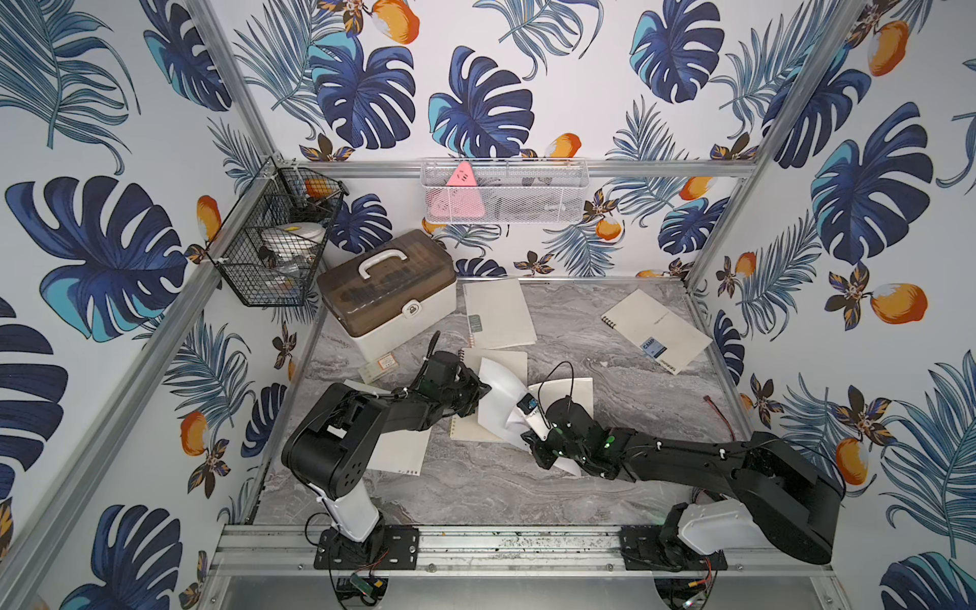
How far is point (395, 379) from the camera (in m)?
1.010
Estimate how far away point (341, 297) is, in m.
0.955
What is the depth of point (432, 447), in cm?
89.5
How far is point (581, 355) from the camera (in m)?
1.059
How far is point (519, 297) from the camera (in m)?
1.199
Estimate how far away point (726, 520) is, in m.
0.547
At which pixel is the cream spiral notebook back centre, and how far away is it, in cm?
(497, 315), 114.1 cm
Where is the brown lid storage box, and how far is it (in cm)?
(384, 294), 91.9 cm
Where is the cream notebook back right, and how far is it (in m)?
(663, 335), 1.105 m
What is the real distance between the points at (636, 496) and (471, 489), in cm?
36.2
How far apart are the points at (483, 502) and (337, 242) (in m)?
0.856
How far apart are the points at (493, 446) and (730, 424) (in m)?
0.584
